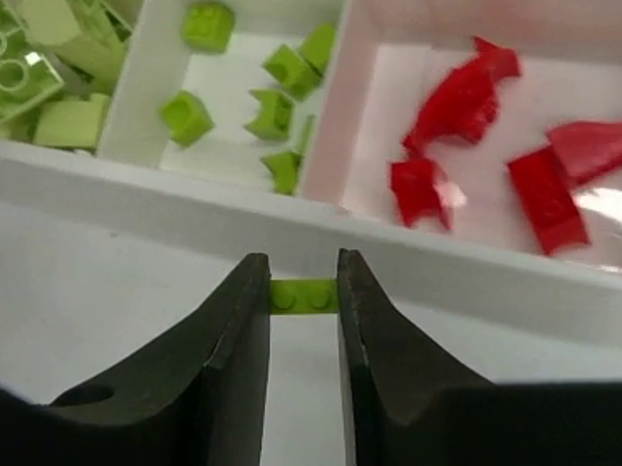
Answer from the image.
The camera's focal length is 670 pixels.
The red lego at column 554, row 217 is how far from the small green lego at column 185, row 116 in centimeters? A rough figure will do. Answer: Roughly 15 cm
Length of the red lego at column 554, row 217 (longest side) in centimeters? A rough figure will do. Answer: Roughly 3 cm
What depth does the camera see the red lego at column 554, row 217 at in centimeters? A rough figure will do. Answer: Roughly 21 cm
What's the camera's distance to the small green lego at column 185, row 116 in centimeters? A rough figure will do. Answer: Roughly 28 cm
